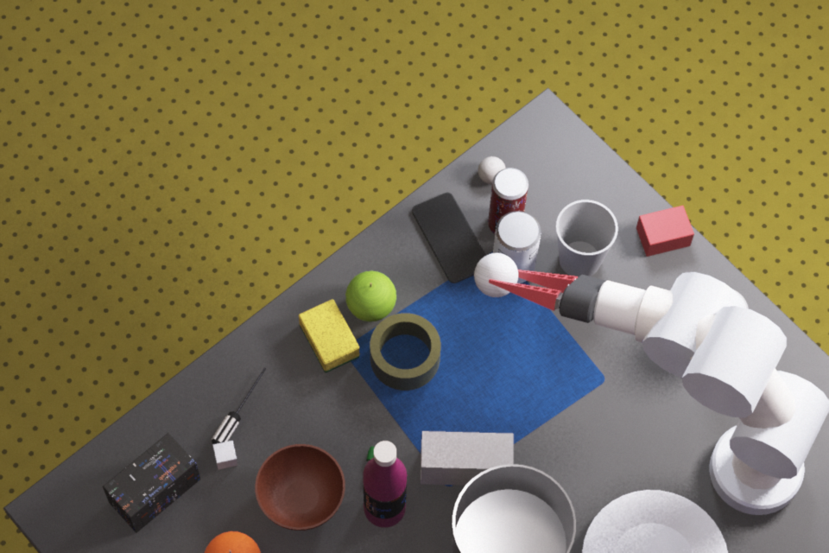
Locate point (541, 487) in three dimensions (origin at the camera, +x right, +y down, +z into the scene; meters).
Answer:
(0.180, 0.298, 2.686)

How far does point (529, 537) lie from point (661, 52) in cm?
161.8

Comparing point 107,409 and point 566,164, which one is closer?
point 566,164

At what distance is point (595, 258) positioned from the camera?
279.8 centimetres

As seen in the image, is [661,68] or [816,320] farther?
[661,68]

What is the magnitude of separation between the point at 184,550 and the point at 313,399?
0.291 metres

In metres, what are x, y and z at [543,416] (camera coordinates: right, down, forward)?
(0.189, 0.204, 2.781)

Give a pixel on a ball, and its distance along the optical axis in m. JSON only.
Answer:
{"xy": [490, 168], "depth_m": 2.910}

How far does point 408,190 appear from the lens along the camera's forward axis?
12.721ft

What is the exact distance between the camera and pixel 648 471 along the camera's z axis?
2.748 metres

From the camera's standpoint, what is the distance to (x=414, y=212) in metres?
2.912

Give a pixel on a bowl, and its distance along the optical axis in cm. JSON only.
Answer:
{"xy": [300, 486], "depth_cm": 272.4}

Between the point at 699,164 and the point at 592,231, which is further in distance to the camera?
the point at 699,164

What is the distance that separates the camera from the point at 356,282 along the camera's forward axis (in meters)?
2.799

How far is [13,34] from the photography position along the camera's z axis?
13.192 ft

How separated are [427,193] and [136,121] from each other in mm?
1180

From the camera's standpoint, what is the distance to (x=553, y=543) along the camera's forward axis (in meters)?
2.694

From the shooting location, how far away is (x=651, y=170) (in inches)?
153.81

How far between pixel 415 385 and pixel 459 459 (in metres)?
0.160
